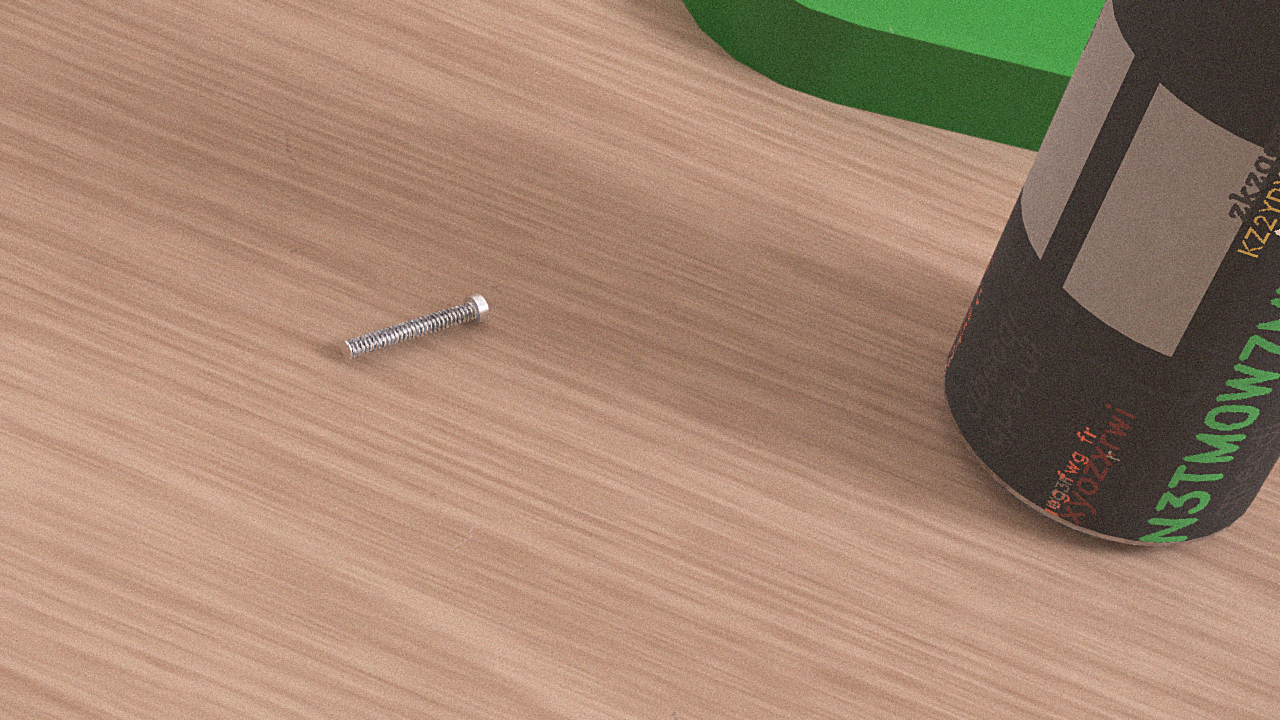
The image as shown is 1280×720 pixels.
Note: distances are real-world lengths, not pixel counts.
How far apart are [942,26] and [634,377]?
0.405 ft

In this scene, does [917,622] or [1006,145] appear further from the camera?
[1006,145]

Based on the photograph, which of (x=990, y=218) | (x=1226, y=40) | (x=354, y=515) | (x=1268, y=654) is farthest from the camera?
(x=990, y=218)

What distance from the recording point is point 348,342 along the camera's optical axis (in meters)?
0.367

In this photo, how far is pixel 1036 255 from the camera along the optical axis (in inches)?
14.16

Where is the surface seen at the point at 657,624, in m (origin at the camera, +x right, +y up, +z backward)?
(0.002, -0.037, -0.346)

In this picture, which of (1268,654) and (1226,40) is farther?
(1268,654)

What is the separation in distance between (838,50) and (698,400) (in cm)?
8.9

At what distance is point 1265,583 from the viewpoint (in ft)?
1.252

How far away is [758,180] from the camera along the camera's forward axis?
1.394 ft

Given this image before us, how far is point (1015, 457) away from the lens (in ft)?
1.224

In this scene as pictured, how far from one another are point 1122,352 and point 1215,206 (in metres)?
0.029

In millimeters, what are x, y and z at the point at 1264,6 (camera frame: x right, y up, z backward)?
(80, 45, -314)

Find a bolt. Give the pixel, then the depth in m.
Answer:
(418, 327), 0.373 m

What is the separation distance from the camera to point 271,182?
394mm

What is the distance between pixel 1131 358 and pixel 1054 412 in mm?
17

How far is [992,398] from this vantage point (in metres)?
0.374

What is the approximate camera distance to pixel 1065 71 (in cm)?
44.0
